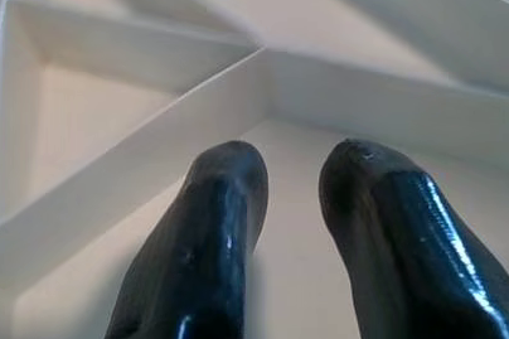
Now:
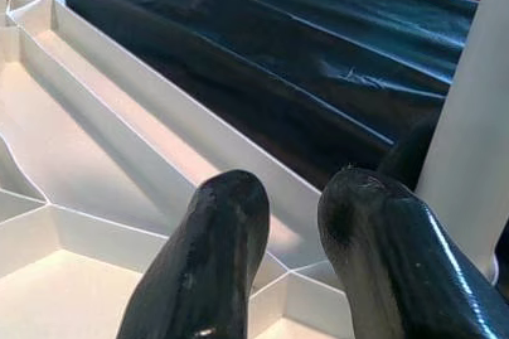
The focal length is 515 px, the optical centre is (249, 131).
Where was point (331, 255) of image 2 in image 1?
on the gripper
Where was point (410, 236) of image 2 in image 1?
on the gripper
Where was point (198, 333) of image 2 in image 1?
on the gripper
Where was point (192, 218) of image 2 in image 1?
on the gripper
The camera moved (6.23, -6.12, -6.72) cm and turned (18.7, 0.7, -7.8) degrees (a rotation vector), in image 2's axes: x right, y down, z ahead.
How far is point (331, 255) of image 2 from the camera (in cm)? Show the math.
Match in image 1: it moves with the camera, so can't triangulate
Depth ≈ 9.7 cm
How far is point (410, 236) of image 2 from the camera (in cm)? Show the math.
Match in image 1: it moves with the camera, so can't triangulate
Depth ≈ 7.0 cm
